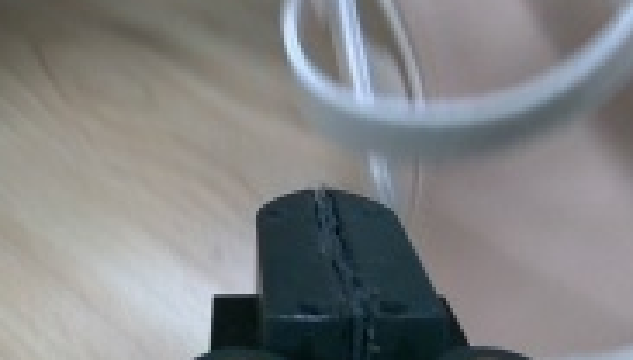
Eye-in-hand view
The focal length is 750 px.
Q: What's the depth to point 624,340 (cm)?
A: 14.9 centimetres
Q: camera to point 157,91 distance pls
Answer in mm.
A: 195 millimetres
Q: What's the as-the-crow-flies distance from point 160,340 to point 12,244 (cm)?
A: 4.7 centimetres
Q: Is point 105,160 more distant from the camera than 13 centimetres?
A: yep
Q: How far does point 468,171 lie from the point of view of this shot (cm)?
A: 17.0 centimetres
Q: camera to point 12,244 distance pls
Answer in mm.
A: 173 millimetres
